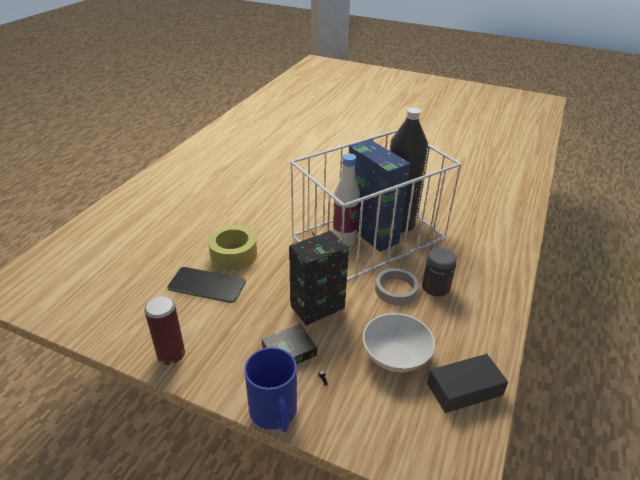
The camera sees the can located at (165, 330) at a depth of 36 inches.
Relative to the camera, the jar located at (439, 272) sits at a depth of 42 inches.
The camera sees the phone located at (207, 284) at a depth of 45 inches.
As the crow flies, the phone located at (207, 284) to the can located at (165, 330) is 9 inches.
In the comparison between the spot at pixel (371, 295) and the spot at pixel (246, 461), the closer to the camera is the spot at pixel (371, 295).
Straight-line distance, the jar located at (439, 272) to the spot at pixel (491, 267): 8 inches.
